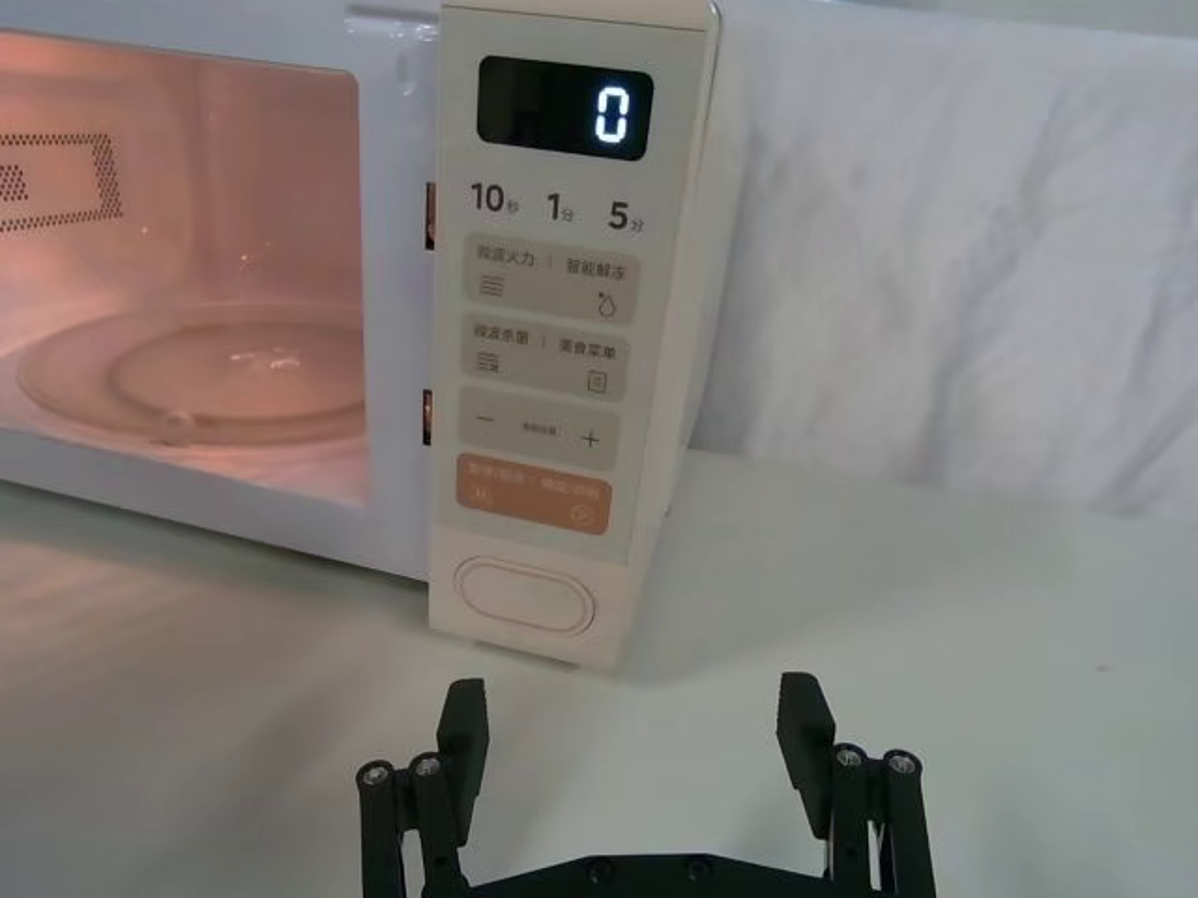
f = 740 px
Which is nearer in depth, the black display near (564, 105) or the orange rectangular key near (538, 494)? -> black display
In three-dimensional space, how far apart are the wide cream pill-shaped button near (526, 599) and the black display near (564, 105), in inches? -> 7.0
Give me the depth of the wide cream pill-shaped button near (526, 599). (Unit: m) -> 0.292
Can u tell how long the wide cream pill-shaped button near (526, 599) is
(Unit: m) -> 0.058
